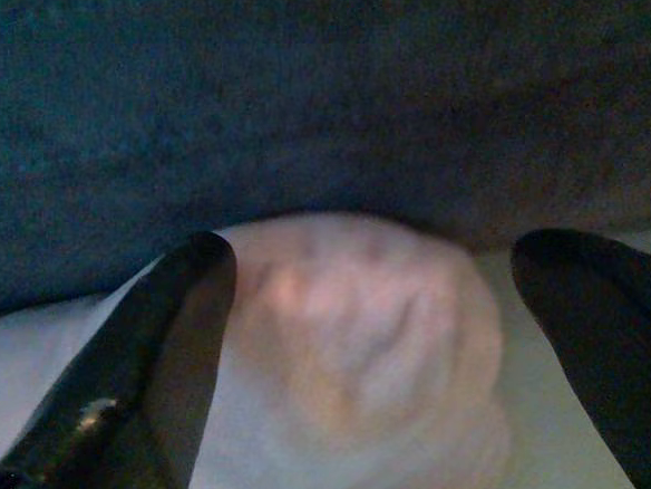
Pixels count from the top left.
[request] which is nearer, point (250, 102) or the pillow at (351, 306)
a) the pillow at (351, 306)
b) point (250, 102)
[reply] b
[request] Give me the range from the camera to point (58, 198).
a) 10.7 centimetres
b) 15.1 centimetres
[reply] a
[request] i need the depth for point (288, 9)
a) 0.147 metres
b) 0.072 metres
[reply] b
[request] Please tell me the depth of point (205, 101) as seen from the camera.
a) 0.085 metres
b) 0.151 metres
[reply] a
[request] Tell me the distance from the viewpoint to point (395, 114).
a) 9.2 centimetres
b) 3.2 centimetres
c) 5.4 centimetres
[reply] a
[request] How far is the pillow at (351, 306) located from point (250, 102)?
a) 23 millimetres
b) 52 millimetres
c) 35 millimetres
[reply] b
